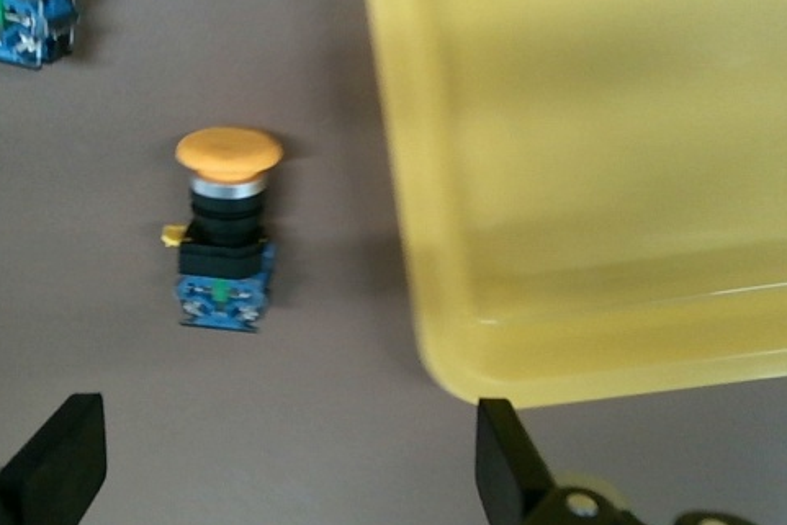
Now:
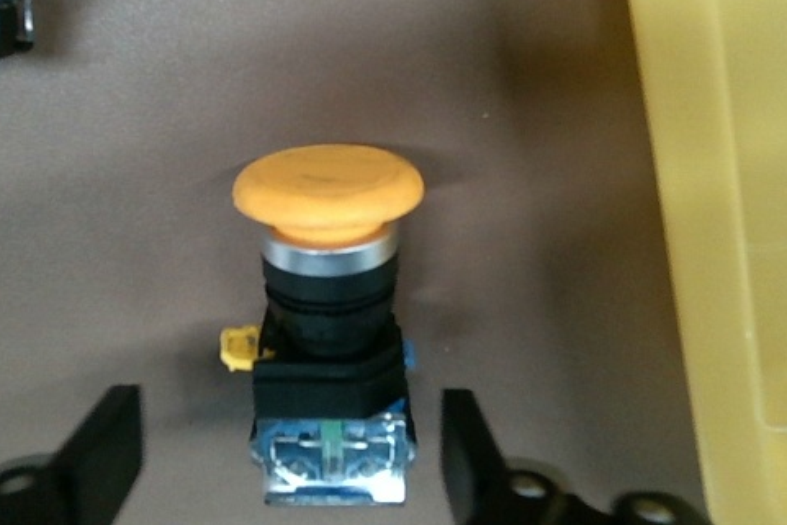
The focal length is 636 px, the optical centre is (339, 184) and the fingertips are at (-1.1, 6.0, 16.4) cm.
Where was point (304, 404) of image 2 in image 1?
[205, 268]
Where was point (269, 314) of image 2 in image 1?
[192, 219]
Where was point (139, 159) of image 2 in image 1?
[127, 123]
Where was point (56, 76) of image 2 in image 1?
[84, 71]
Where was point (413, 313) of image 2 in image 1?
[279, 229]
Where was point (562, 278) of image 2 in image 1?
[364, 219]
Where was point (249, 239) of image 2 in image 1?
[185, 176]
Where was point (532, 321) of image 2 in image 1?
[348, 242]
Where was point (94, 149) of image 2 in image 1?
[101, 115]
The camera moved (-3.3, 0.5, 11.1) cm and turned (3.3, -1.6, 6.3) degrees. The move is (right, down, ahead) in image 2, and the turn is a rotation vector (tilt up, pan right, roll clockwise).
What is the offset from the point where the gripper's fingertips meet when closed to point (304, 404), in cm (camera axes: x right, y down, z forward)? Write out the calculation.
In image 1: (205, 268)
Lens distortion: small
Corrected for the turn = (205, 268) rotated by (-3.3, 1.6, -6.3) degrees = (234, 318)
Parallax in y = 318 - 404 = -86 px
Pixels from centre = 318 - 184 = 134 px
Depth = (focal length × move down - pixels from centre × move ahead) / parallax = (636 × 0.5 - 134 × 11.1) / (-86) = (318 - 1487.4) / (-86) = -1169.4 / (-86) = 13.6 cm
Right of the camera = (x - centre x) × depth / focal length = (304 - 339) × 13.6 / 636 = -0.7 cm
Down from the camera = (y - centre y) × depth / focal length = (404 - 184) × 13.6 / 636 = 4.7 cm
Offset = (right, down, depth) - fingertips = (-0.7, 4.7, 13.6) - (-1.1, 6.0, 16.4) = (0.4, -1.3, -2.8) cm
Between the fingers? maybe
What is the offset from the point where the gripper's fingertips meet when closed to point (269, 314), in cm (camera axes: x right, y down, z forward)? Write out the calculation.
In image 1: (192, 219)
Lens distortion: small
Corrected for the turn = (192, 219) rotated by (-3.3, 1.6, -6.3) degrees = (217, 270)
Parallax in x = 217 - 269 = -52 px
Pixels from centre = 217 - 339 = -122 px
Depth = (focal length × move right - pixels from centre × move ahead) / parallax = (636 × (-3.3) - (-122) × 11.1) / (-52) = (-2098.8 - (-1354.2)) / (-52) = -744.6 / (-52) = 14.3 cm
Right of the camera = (x - centre x) × depth / focal length = (269 - 339) × 14.3 / 636 = -1.6 cm
Down from the camera = (y - centre y) × depth / focal length = (314 - 184) × 14.3 / 636 = 2.9 cm
Offset = (right, down, depth) - fingertips = (-1.6, 2.9, 14.3) - (-1.1, 6.0, 16.4) = (-0.5, -3.1, -2.1) cm
Between the fingers? no
